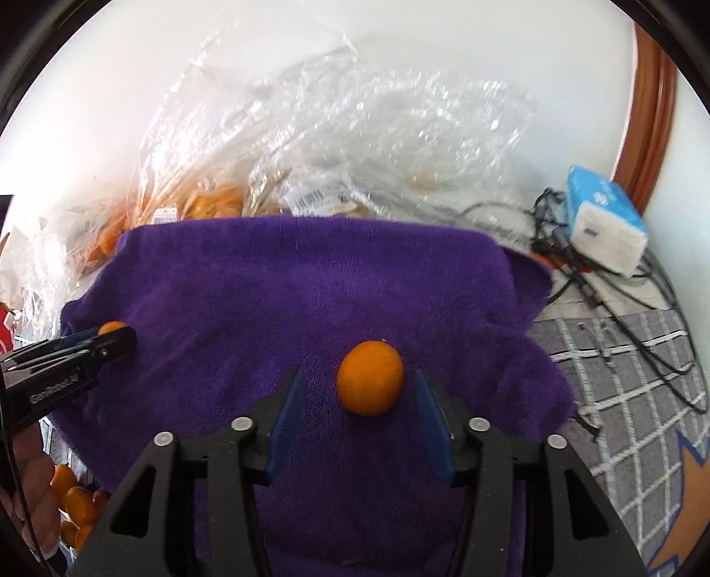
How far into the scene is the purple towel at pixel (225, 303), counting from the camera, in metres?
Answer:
0.181 m.
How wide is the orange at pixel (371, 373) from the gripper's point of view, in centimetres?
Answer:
3.0 cm.
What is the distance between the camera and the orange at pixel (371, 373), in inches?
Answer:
4.6 in.
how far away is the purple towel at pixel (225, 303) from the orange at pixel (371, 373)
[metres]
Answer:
0.124 m.
